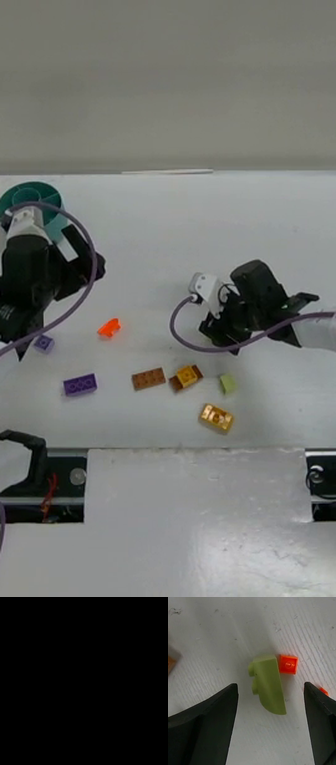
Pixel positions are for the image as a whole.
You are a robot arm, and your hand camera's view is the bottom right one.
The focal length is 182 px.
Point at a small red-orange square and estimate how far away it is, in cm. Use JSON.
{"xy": [288, 664], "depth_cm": 16.6}
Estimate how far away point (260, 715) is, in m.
0.179
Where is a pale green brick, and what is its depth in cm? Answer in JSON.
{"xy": [267, 685], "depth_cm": 14.2}
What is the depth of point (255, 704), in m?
0.177
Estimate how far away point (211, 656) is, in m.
0.165
